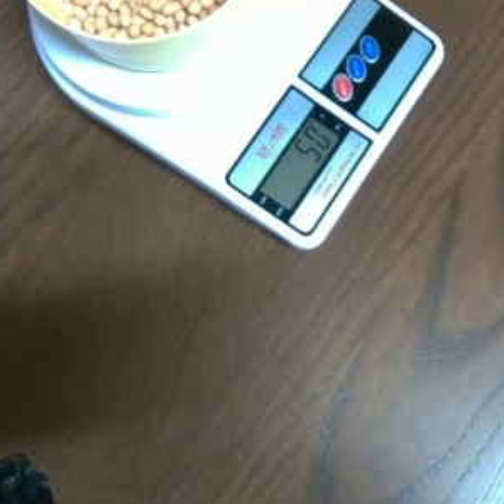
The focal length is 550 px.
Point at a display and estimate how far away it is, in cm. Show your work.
Location: (303, 159)
Edges: (275, 200), (326, 128)
Size in pixels = sqrt((326 - 275)^2 + (200 - 128)^2) = 88 px
Real size ≈ 5.0 cm
Distance = focal length * real size / size in pixels = 550 * 5.0 / 88 = 31.2 cm
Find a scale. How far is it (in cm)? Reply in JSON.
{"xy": [269, 120], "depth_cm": 30.1}
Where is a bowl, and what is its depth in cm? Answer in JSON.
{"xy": [154, 54], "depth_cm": 26.2}
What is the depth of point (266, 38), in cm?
30.6
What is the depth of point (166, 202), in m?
0.313
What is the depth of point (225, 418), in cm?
29.4
